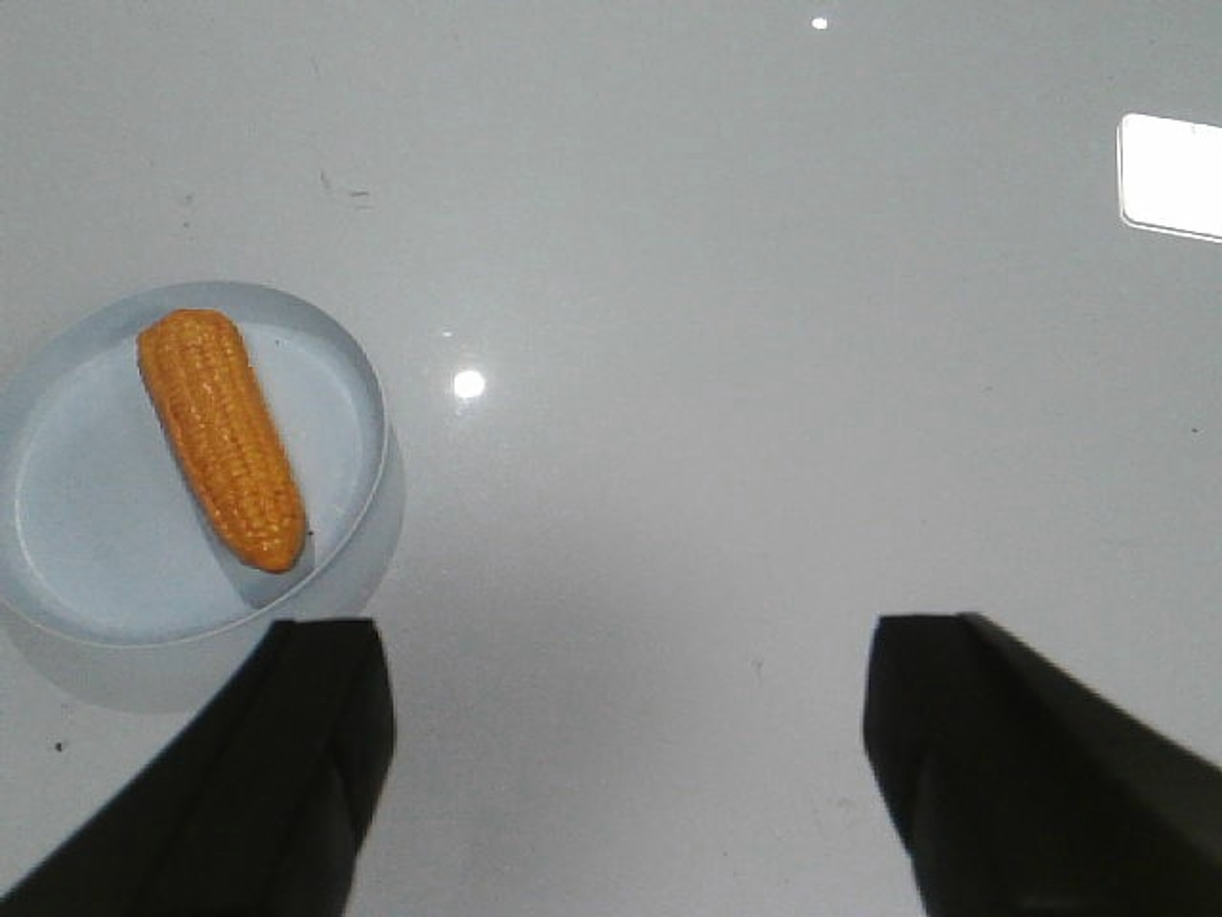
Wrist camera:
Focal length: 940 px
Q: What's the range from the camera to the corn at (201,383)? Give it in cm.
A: 41.5
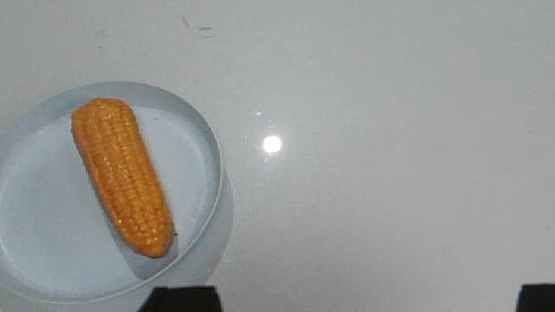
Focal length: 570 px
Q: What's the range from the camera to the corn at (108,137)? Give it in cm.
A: 41.7
